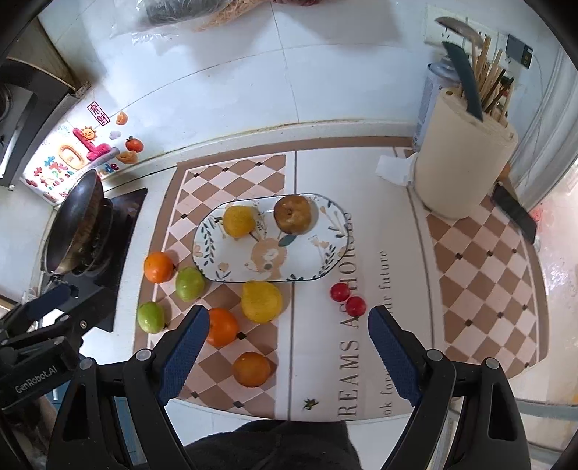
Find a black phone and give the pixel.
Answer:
(514,213)

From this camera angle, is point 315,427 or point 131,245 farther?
point 131,245

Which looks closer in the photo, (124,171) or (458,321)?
(458,321)

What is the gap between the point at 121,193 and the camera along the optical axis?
584mm

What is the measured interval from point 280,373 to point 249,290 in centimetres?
14.0

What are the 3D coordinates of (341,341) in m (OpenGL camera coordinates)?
(0.079, -0.158, -0.307)

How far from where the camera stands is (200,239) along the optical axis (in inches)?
16.06

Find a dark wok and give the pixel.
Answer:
[74,224]

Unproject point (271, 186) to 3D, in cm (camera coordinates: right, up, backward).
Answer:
(-3.6, 10.1, -46.1)

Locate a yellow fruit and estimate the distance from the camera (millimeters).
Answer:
(238, 221), 369 millimeters

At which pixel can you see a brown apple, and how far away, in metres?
(292, 214), 0.346 metres

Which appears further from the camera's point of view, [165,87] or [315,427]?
[165,87]

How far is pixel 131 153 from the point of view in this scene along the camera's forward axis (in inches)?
20.25

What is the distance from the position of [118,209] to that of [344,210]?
0.635 meters

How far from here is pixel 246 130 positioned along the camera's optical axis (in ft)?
1.620

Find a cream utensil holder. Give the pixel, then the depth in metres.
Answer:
[464, 162], 0.246 metres

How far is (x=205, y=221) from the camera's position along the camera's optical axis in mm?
420

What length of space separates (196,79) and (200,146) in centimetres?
19.1

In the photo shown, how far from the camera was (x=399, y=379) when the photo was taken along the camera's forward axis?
68 millimetres

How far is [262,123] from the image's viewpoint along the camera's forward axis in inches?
18.72

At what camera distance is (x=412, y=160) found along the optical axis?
378mm

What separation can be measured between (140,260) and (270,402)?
41.1 cm

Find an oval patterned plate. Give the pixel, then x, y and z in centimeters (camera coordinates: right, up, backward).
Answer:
[326, 261], at (5.9, -4.2, -35.1)
